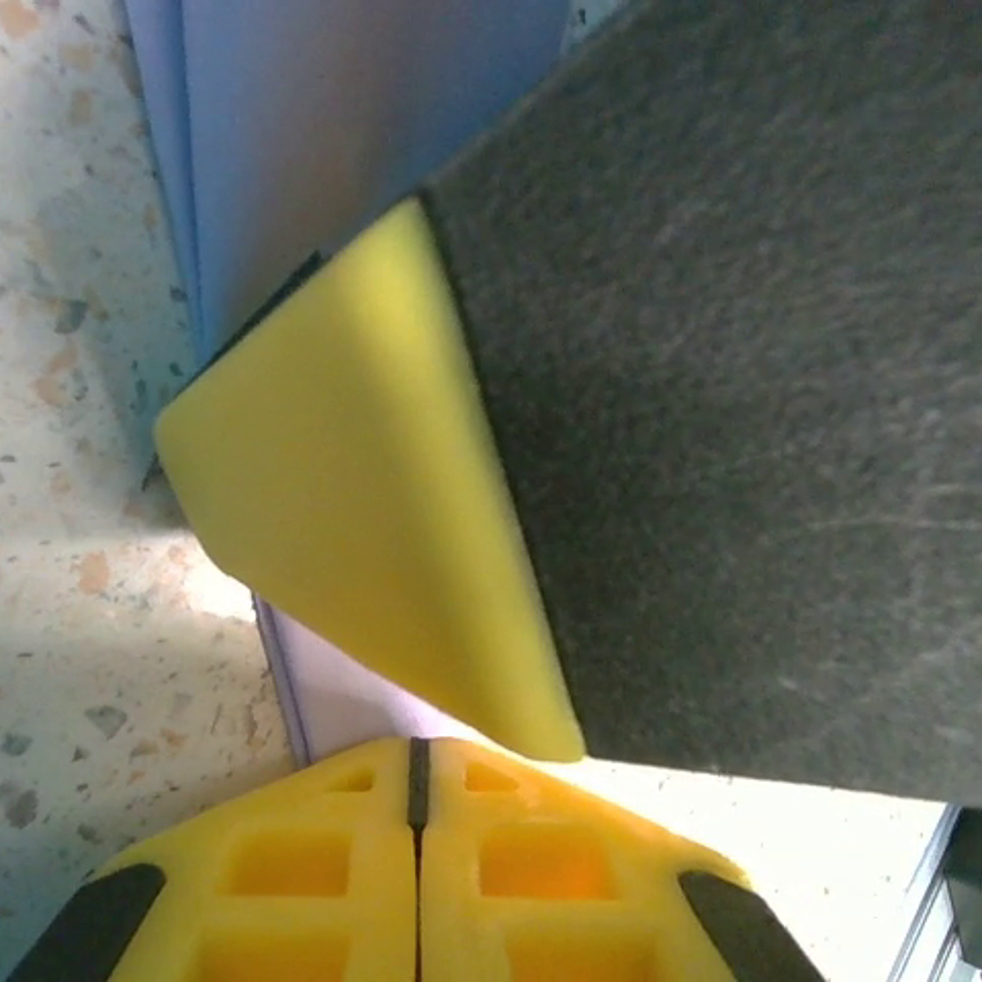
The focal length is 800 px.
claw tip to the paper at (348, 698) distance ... 0.5 in.
